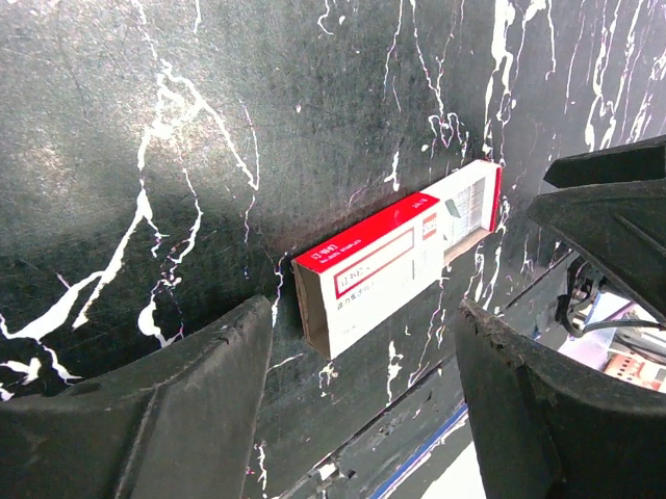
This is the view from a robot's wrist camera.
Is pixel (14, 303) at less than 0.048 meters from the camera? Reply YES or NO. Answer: NO.
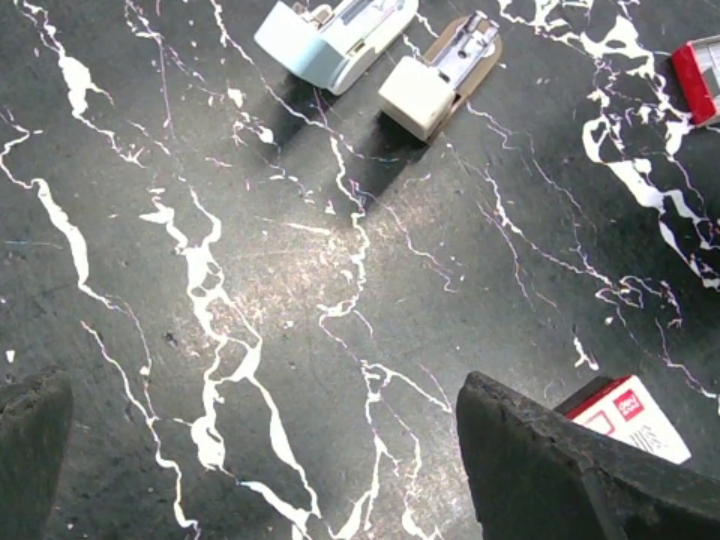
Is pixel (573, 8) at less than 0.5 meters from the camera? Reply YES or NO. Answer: YES.
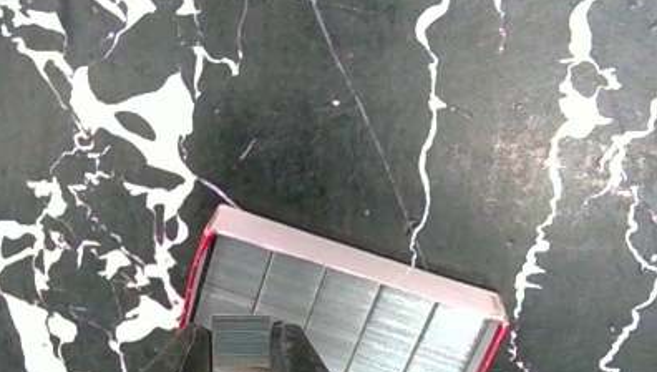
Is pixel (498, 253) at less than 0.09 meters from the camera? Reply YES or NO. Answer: NO.
